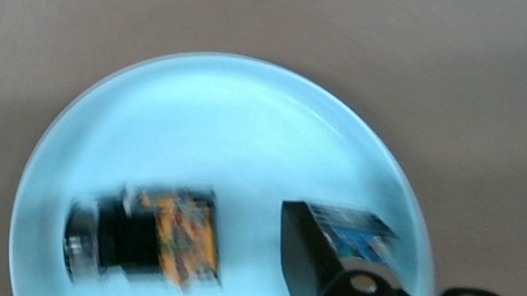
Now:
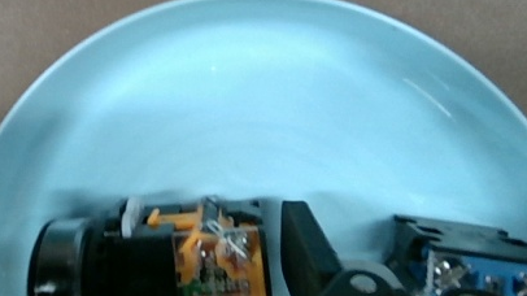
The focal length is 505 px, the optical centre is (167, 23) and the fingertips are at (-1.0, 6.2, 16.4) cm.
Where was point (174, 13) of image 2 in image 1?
[161, 66]
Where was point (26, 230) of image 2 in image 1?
[61, 203]
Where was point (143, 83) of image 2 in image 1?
[140, 109]
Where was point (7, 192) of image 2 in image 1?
[49, 175]
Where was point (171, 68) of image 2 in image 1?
[159, 99]
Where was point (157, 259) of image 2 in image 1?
[146, 227]
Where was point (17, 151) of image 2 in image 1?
[56, 149]
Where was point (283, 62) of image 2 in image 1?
[234, 99]
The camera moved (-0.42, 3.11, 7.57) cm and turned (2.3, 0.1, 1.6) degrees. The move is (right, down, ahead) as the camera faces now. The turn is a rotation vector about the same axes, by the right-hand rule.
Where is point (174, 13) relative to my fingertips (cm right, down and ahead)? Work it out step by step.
Same point in image 1: (161, 66)
Lens distortion: small
With the camera's turn undone = (161, 66) rotated by (-2.3, -0.1, -1.6) degrees = (162, 87)
Shift in y = 87 - 13 = 74 px
Pixels from centre = 87 - 23 = 64 px
Depth = (focal length × move down - pixels from centre × move ahead) / shift = (505 × 3.11 - 64 × 7.57) / 74 = (1570.55 - 484.48) / 74 = 1086.07 / 74 = 14.7 cm
Right of the camera = (x - centre x) × depth / focal length = (174 - 167) × 14.7 / 505 = 0.2 cm
Down from the camera = (y - centre y) × depth / focal length = (13 - 23) × 14.7 / 505 = -0.3 cm
From the fingertips = (right, down, depth) - fingertips = (0.2, -0.3, 14.7) - (-1.0, 6.2, 16.4) = (1.2, -6.5, -1.7) cm
Is that point where the fingertips would close? no
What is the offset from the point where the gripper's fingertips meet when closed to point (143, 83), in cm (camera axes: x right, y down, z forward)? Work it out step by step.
Same point in image 1: (140, 109)
Lens distortion: small
With the camera's turn undone = (140, 109) rotated by (-2.3, -0.1, -1.6) degrees = (142, 131)
Shift in y = 131 - 83 = 48 px
Pixels from centre = 131 - 23 = 108 px
Depth = (focal length × move down - pixels from centre × move ahead) / shift = (505 × 3.11 - 108 × 7.57) / 48 = (1570.55 - 817.56) / 48 = 752.99 / 48 = 15.7 cm
Right of the camera = (x - centre x) × depth / focal length = (143 - 167) × 15.7 / 505 = -0.7 cm
Down from the camera = (y - centre y) × depth / focal length = (83 - 23) × 15.7 / 505 = 1.9 cm
From the fingertips = (right, down, depth) - fingertips = (-0.7, 1.9, 15.7) - (-1.0, 6.2, 16.4) = (0.3, -4.3, -0.7) cm
Is that point where the fingertips would close? no
